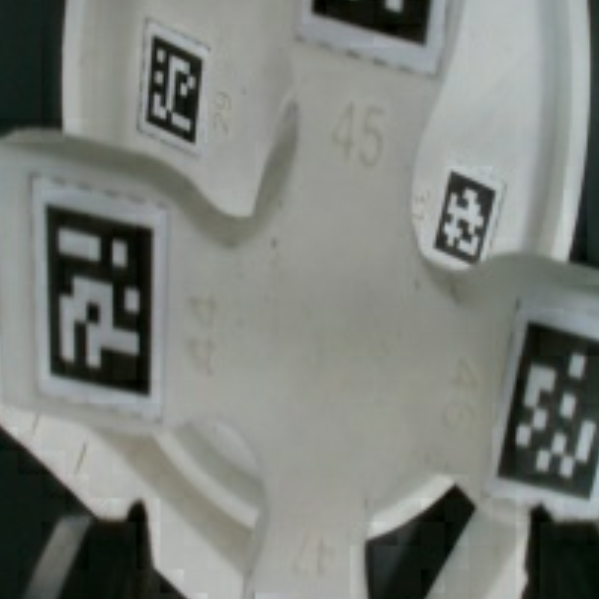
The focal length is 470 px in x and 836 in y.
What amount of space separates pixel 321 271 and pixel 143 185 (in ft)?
0.108

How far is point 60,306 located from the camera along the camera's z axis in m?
0.088

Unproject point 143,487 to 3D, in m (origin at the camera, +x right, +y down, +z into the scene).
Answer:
(-0.067, 0.046, 0.203)

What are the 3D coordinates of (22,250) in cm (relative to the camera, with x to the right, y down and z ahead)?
(-5.1, -0.5, 8.7)

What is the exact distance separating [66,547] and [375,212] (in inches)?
2.30

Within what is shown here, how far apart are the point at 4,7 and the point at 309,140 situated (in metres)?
0.170

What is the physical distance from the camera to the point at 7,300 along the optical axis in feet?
0.292

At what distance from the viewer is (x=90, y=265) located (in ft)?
0.283

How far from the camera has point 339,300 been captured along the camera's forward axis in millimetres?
88

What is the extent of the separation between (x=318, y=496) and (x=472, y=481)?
1.24 inches

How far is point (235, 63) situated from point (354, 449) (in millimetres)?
121

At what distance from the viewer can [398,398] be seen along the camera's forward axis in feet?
0.302

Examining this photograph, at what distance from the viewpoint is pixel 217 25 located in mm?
184

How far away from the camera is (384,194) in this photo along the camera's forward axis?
3.24 inches

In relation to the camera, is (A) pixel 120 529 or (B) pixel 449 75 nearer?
(A) pixel 120 529

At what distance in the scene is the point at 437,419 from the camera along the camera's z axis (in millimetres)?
93

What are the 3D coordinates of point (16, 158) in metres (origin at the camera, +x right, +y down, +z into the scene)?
(-0.050, -0.014, 0.083)

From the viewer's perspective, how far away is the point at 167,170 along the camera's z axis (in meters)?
0.089

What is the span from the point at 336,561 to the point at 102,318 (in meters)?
0.055

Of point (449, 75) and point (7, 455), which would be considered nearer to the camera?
point (449, 75)

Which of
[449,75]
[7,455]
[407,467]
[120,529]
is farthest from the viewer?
[7,455]

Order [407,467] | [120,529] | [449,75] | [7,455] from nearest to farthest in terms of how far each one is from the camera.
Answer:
[120,529], [407,467], [449,75], [7,455]

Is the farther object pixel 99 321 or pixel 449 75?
pixel 449 75
